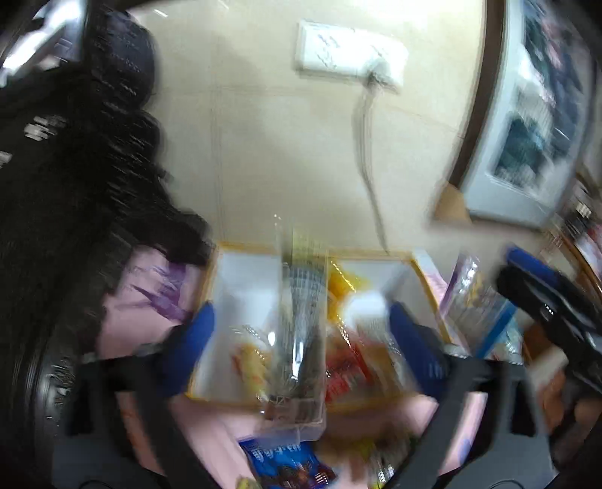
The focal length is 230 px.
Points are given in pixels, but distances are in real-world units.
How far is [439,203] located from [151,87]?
0.597 meters

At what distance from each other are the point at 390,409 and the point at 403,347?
0.987ft

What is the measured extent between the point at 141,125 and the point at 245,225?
0.305 metres

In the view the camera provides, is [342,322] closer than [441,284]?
Yes

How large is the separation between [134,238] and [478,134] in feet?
2.405

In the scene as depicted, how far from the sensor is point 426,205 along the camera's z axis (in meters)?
0.482

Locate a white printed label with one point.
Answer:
(301, 320)

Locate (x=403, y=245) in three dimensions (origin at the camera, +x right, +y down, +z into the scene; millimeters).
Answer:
(269, 15, 563)

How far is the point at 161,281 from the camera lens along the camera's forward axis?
0.405 m

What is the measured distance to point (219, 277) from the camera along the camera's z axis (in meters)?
0.334

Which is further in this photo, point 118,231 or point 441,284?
point 441,284

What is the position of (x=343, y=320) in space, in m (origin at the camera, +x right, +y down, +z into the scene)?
(0.077, 0.146, 0.396)

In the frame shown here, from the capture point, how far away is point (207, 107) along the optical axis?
0.327 m

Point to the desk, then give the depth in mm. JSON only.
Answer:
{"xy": [143, 301], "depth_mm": 361}

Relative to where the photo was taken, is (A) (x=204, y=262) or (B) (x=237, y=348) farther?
(A) (x=204, y=262)

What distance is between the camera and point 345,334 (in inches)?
13.63

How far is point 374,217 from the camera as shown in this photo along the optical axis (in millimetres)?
500

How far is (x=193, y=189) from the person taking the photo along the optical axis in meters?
0.432

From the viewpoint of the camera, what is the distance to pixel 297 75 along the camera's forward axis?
12.00 inches
